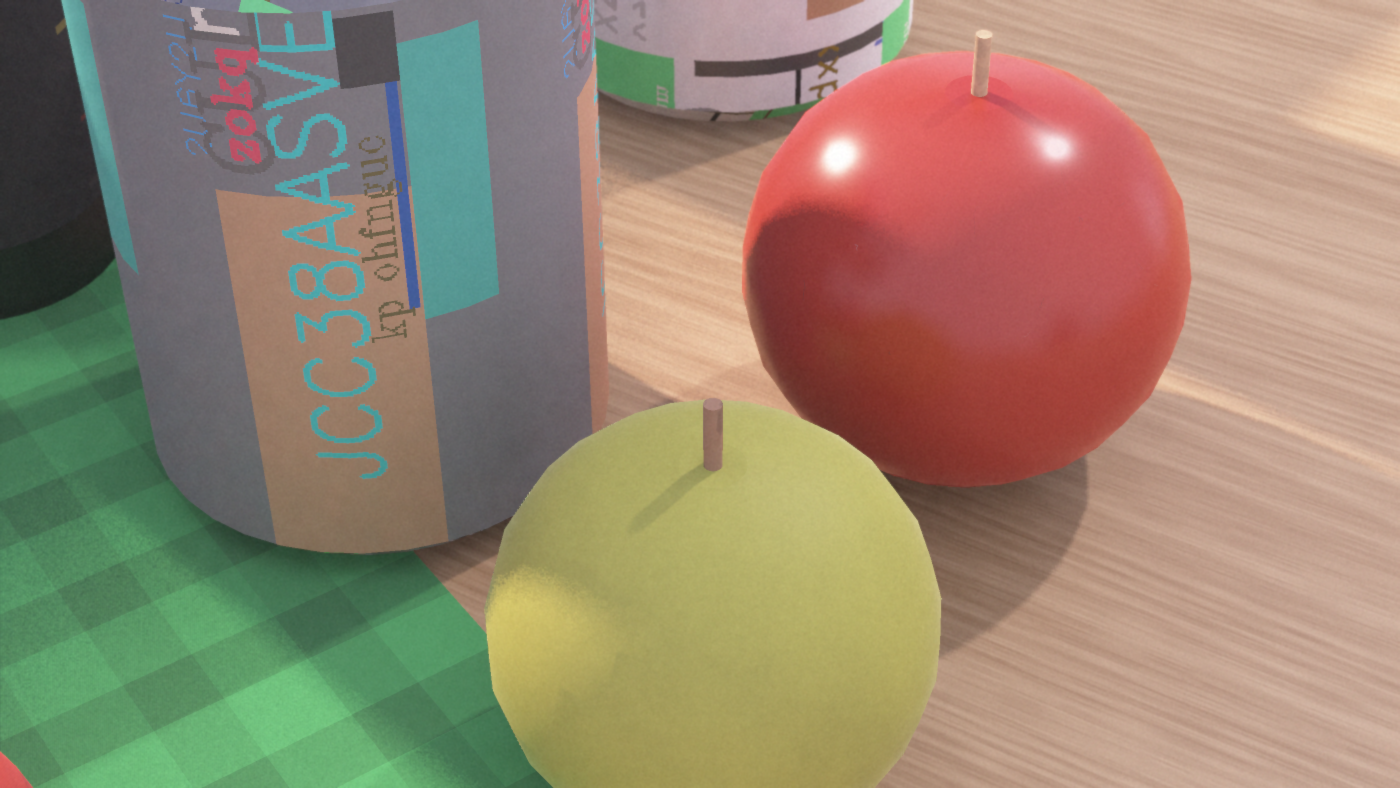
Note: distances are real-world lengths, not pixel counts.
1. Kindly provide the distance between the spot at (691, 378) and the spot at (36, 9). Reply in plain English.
Approximately 129 mm.
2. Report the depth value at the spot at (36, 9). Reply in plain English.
Maybe 377 mm.
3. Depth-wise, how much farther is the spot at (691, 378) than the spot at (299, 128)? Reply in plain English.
The spot at (691, 378) sits 93 mm further back.
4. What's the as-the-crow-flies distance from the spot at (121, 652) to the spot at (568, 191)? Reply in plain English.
My estimate is 99 mm.
